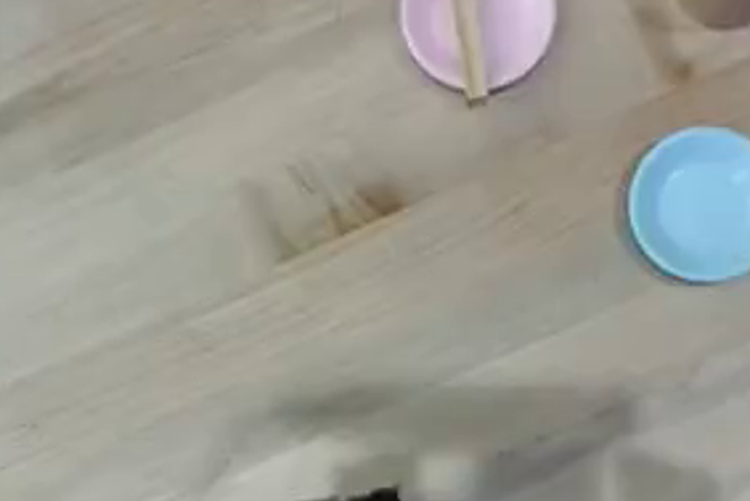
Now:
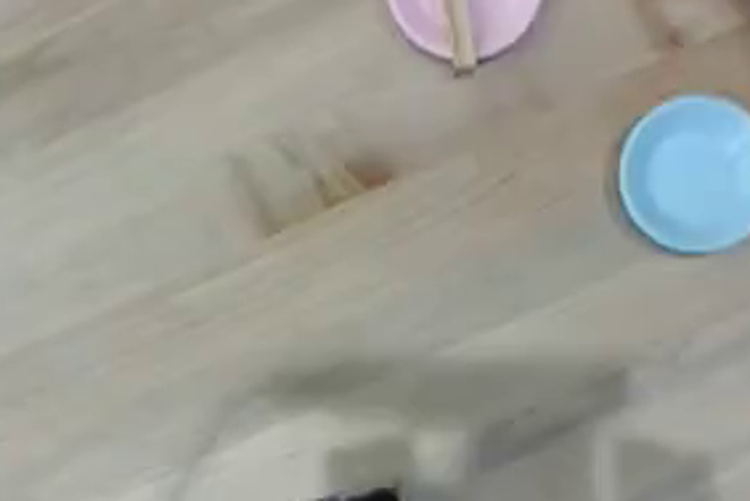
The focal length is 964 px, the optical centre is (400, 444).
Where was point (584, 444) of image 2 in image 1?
[593, 470]
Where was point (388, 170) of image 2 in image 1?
[401, 199]
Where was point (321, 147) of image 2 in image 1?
[336, 175]
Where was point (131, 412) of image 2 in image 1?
[145, 435]
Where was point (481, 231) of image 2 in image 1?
[492, 260]
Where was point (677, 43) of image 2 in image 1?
[685, 76]
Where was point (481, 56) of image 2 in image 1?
[493, 87]
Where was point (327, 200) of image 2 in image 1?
[341, 227]
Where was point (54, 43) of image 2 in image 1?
[75, 73]
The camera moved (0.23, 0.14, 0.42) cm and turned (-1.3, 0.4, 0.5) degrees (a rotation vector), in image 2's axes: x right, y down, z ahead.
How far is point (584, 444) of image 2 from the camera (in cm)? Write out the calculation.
In image 1: (593, 470)
Lens distortion: small
Corrected for the turn = (593, 470) rotated by (1.3, -0.4, -0.5) degrees = (586, 446)
Parallax in x = 586 - 584 = 2 px, too small to triangulate
Depth ≈ 49.9 cm
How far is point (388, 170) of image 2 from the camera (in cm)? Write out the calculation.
In image 1: (401, 199)
Lens distortion: small
Corrected for the turn = (401, 199) rotated by (1.3, -0.4, -0.5) degrees = (392, 176)
Parallax in y = 176 - 170 = 6 px, too small to triangulate
Depth ≈ 49.6 cm
